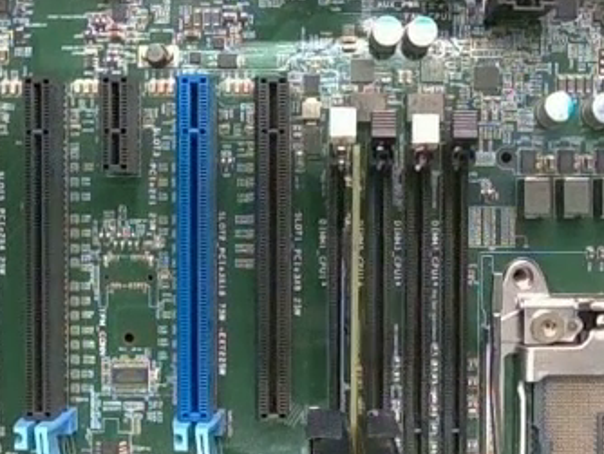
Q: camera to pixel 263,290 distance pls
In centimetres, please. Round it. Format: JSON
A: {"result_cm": 19}
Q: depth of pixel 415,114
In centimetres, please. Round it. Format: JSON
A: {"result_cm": 17}
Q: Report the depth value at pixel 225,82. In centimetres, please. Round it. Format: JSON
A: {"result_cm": 19}
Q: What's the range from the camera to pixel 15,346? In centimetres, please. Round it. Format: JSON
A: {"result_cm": 20}
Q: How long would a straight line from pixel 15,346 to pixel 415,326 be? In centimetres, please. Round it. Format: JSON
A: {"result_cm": 11}
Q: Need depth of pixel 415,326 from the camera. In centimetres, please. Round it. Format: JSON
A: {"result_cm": 19}
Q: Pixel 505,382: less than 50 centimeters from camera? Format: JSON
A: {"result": true}
